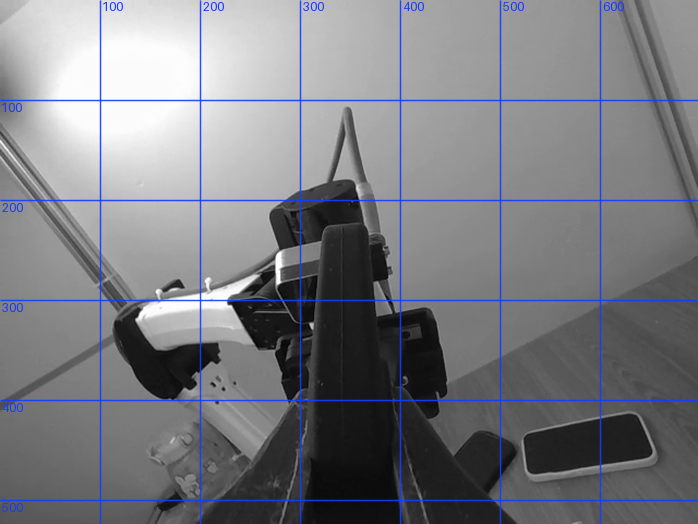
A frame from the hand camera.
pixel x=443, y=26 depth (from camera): 68.8 cm
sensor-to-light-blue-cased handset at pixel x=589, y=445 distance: 53.3 cm
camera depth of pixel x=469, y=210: 77.6 cm
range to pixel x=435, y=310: 83.1 cm
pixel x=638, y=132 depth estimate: 74.0 cm
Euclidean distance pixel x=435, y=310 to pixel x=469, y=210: 20.3 cm
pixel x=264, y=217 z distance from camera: 77.6 cm
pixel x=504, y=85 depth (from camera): 71.6 cm
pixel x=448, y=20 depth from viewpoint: 68.5 cm
